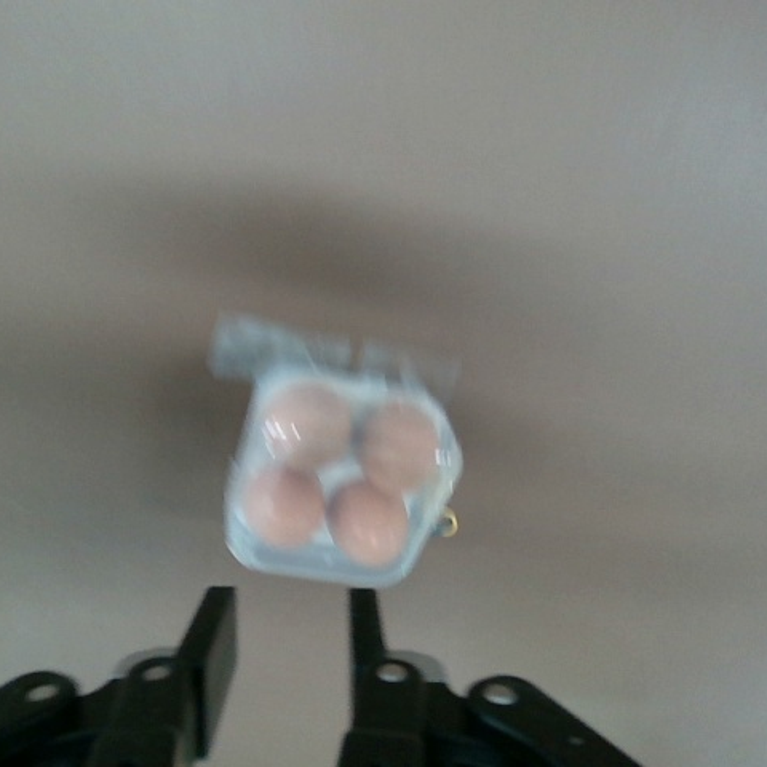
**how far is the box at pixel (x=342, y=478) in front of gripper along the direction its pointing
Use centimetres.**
15.9

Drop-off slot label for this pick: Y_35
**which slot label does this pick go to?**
It goes to slot Y_35.

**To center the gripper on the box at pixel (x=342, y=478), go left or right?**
right

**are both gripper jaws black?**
yes, both black

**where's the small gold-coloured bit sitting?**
next to the pack, lower right side

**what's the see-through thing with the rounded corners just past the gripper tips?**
It's a clear plastic egg carton with eggs in it.

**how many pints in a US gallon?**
There are 8 pints in a US gallon.

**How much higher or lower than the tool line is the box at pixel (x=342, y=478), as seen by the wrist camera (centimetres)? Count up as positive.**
0.3

